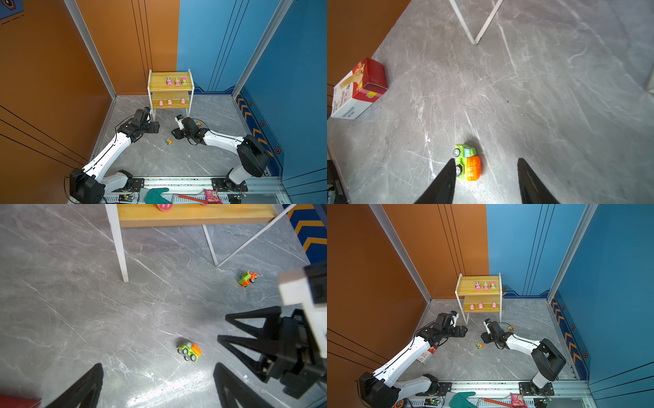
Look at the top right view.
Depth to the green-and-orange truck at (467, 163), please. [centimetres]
16.6 cm.
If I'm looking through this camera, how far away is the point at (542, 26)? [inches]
8.6 in.
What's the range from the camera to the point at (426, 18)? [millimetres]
359 mm.
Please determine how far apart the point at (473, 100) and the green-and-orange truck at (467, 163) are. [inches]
4.0 in.
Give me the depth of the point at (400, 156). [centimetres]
23.8 cm.
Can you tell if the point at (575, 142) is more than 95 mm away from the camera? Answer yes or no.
Yes.
